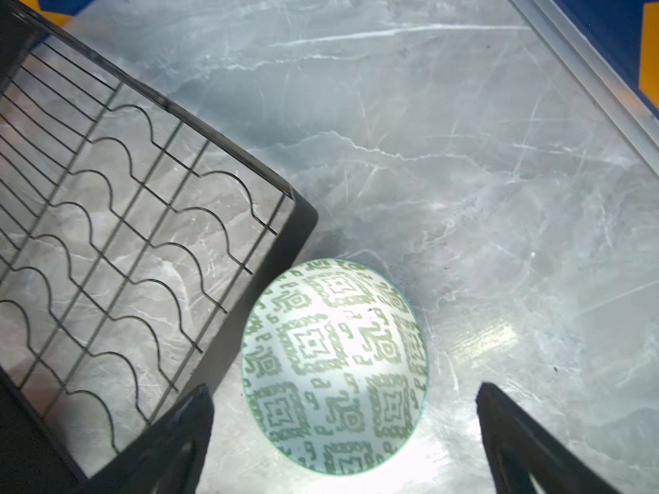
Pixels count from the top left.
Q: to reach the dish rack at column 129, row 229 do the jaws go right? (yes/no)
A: no
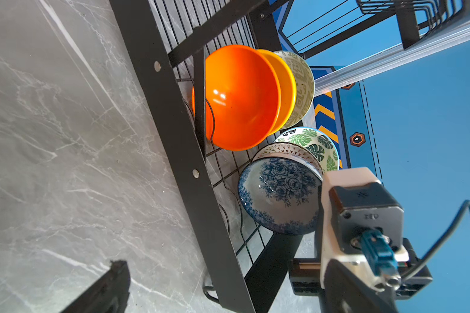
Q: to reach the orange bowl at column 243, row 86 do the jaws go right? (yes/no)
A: yes
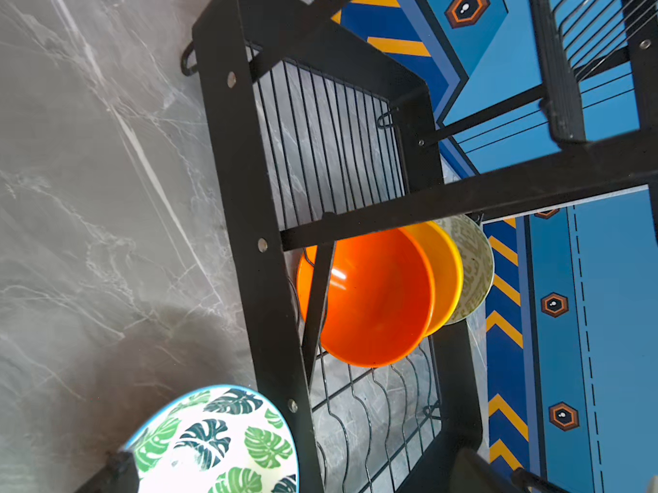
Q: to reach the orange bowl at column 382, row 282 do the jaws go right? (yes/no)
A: yes
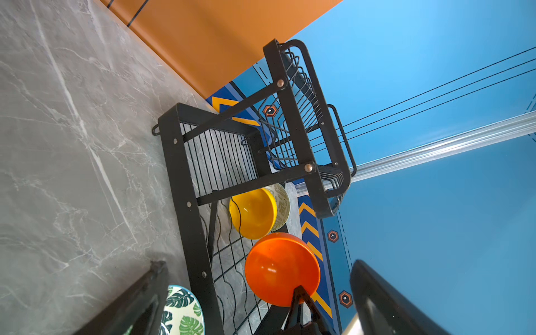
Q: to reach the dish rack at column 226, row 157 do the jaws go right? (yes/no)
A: no
